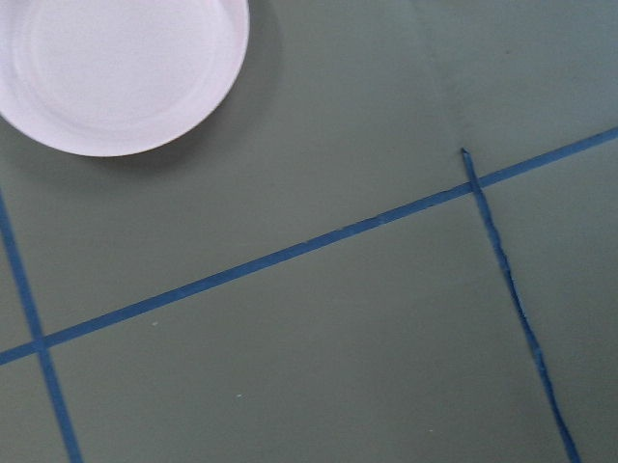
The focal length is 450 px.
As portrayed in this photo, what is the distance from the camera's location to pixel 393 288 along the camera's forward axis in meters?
0.40

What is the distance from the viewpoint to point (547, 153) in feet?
1.37

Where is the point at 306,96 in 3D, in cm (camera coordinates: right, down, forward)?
(-0.3, -12.7, 41.4)

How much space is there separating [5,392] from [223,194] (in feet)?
0.80

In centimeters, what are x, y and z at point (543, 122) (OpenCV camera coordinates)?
(22.3, -10.7, 42.8)

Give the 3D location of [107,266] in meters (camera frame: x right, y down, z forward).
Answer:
(-0.173, 0.028, 0.386)

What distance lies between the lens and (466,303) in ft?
1.32

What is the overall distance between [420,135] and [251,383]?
0.27 metres

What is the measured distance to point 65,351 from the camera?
0.38m

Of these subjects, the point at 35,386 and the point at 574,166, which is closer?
the point at 35,386

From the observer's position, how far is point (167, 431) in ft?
1.24

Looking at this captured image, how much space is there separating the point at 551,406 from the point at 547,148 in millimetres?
238

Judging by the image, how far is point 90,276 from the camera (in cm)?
38.4

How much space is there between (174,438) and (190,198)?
0.673 ft

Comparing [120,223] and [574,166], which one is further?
[574,166]

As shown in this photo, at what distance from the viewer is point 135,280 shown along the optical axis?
387 mm

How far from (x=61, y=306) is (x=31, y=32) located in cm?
24.0

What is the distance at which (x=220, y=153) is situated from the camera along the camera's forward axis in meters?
0.40

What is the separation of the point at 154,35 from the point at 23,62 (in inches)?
4.43

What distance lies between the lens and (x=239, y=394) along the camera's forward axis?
38.6cm
